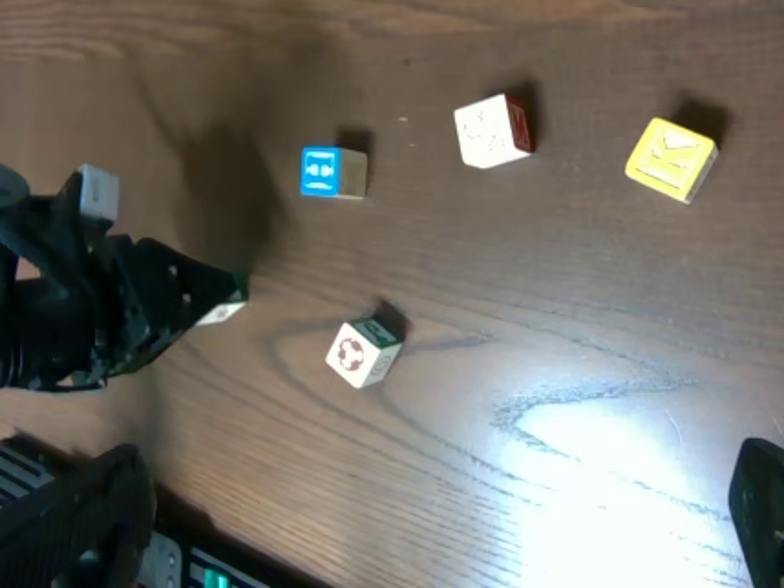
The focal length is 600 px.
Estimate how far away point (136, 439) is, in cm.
52.3
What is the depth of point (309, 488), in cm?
42.5
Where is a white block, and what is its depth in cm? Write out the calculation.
Pixel: (494, 132)
Edge pixels: (459, 141), (527, 121)
Apparent span = sqrt((527 - 459)^2 + (141 - 121)^2) = 71 px
Real span: about 4.0 cm
Distance from the camera = focal length * real span / apparent span = 600 * 4.0 / 71 = 33.8 cm
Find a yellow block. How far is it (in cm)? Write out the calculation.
Pixel: (673, 157)
Edge pixels: (639, 143), (704, 175)
Apparent span = sqrt((704 - 639)^2 + (175 - 143)^2) = 72 px
Real span: about 3.2 cm
Distance from the camera = focal length * real span / apparent span = 600 * 3.2 / 72 = 26.7 cm
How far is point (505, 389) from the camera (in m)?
0.348
